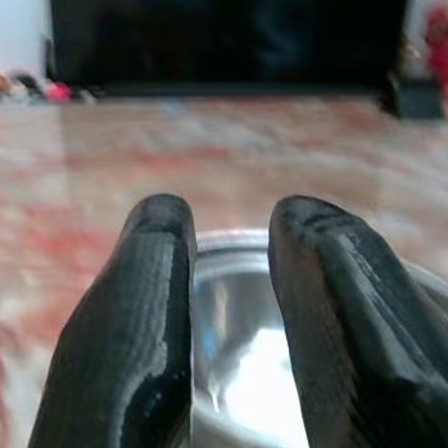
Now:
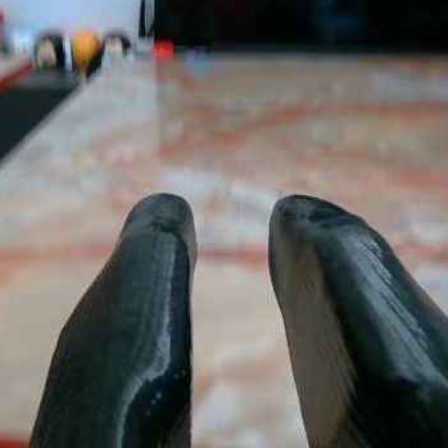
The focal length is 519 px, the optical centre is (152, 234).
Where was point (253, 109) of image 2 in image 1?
[21, 159]
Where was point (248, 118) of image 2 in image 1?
[0, 169]
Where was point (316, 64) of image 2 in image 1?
[149, 107]
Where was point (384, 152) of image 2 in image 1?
[89, 204]
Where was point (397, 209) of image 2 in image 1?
[14, 271]
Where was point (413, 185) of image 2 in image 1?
[69, 242]
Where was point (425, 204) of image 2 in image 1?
[52, 264]
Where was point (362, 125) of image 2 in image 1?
[107, 174]
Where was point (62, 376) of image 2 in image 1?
on the gripper
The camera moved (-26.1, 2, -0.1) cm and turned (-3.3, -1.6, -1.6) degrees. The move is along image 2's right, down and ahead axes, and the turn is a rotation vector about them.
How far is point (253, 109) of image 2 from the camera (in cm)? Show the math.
Same point in image 1: (21, 159)
Lens distortion: small
Without the rotation = (21, 159) rotated by (3.3, 1.6, 1.6) degrees = (38, 125)
Shift in x = 38 - 253 = -215 px
Pixels from centre = 38 - 152 = -114 px
Depth = (focal length * move right - pixels from centre * move ahead) / shift = (519 * (-26.1) - (-114) * (-0.1)) / (-215) = (-13545.9 - 11.4) / (-215) = -13557.3 / (-215) = 63.1 cm
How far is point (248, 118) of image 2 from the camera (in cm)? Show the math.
Same point in image 1: (0, 169)
Lens distortion: small
Without the rotation = (0, 169) rotated by (3.3, 1.6, 1.6) degrees = (17, 135)
Shift in x = 17 - 248 = -231 px
Pixels from centre = 17 - 152 = -135 px
Depth = (focal length * move right - pixels from centre * move ahead) / shift = (519 * (-26.1) - (-135) * (-0.1)) / (-231) = (-13545.9 - 13.5) / (-231) = -13559.4 / (-231) = 58.7 cm
